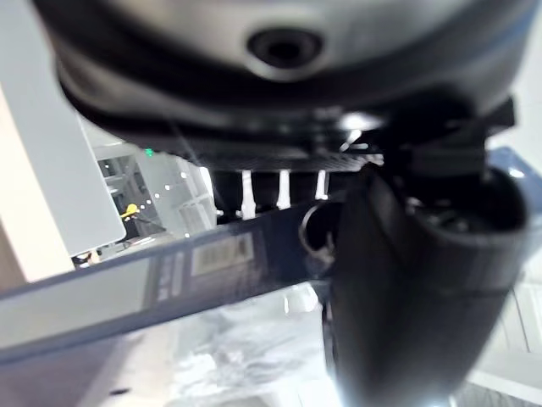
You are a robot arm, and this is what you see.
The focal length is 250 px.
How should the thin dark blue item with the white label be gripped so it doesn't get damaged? Gently, without bending it
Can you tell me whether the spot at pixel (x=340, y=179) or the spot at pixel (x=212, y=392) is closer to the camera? The spot at pixel (x=340, y=179) is closer.
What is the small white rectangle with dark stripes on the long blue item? It looks like a barcode label.
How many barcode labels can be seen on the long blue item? One
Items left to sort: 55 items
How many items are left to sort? There are 55 items left to sort.
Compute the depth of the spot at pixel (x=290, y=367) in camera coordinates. Roughly 12.1 centimetres from the viewpoint.
